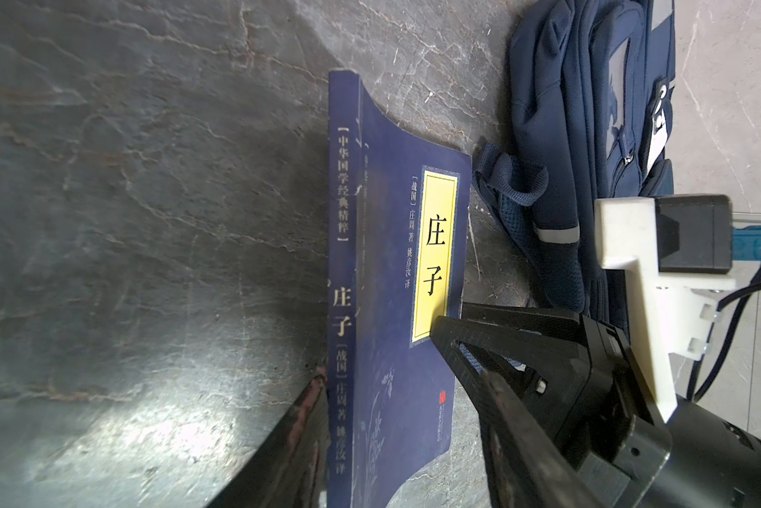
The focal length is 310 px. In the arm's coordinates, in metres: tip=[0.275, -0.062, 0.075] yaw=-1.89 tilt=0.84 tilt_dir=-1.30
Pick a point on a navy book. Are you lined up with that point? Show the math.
Navy book: pixel (400, 179)
Spot straight below the gripper: (360, 370)
Gap right in the image ~ 0.029 m
Gap up in the image ~ 0.066 m
Image right, in the arm's axes = (cos(yaw), sin(yaw)) = (cos(-1.89), sin(-1.89)) = (-0.314, -0.949)
Image up, in the arm's axes = (-sin(yaw), cos(yaw)) = (0.949, -0.314)
Move = gap right * image right + gap up * image up = 0.029 * (-0.314, -0.949) + 0.066 * (0.949, -0.314) = (0.054, -0.048) m
Goal = tip + move = (0.275, -0.062) + (0.054, -0.048) = (0.329, -0.110) m
Distance to move = sqrt(0.054**2 + (-0.048)**2) = 0.072 m
Lined up (within 0.02 m)? 0.072 >= 0.02, so no
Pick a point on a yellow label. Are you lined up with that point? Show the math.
Yellow label: pixel (439, 185)
Spot straight below the gripper: (360, 370)
Gap right in the image ~ 0.069 m
Gap up in the image ~ 0.067 m
Image right, in the arm's axes = (cos(yaw), sin(yaw)) = (cos(-1.89), sin(-1.89)) = (-0.314, -0.949)
Image up, in the arm's axes = (-sin(yaw), cos(yaw)) = (0.949, -0.314)
Move = gap right * image right + gap up * image up = 0.069 * (-0.314, -0.949) + 0.067 * (0.949, -0.314) = (0.042, -0.087) m
Goal = tip + move = (0.275, -0.062) + (0.042, -0.087) = (0.317, -0.149) m
Distance to move = sqrt(0.042**2 + (-0.087)**2) = 0.097 m
Lined up (within 0.02 m)? 0.097 >= 0.02, so no
